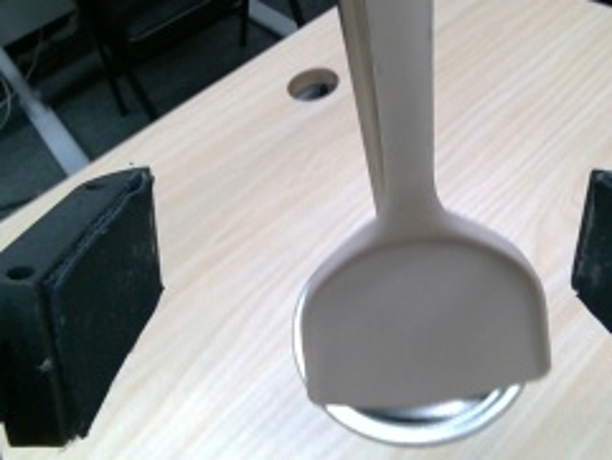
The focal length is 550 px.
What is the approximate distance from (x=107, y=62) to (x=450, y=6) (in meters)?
1.220

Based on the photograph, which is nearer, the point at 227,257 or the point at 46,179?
the point at 227,257

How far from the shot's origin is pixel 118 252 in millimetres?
87

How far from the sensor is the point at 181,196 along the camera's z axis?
465mm

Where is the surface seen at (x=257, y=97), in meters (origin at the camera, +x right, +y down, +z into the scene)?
(-0.046, -0.128, 0.528)

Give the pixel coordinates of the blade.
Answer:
(425, 318)

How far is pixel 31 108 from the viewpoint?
65.41 inches

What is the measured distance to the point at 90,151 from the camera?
161.6cm

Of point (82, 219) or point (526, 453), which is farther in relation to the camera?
point (526, 453)

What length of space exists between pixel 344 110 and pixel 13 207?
1.315m

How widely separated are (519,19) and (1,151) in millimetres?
1623

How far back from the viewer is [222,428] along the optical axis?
0.336 metres

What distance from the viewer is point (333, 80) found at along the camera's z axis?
0.522 meters

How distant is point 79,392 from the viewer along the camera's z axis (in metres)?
0.076

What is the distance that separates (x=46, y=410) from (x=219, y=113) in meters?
0.474

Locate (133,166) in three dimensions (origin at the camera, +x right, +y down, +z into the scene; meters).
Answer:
(-0.156, -0.058, 0.504)

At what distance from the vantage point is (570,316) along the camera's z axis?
32.9cm

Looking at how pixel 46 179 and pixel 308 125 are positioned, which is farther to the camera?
pixel 46 179
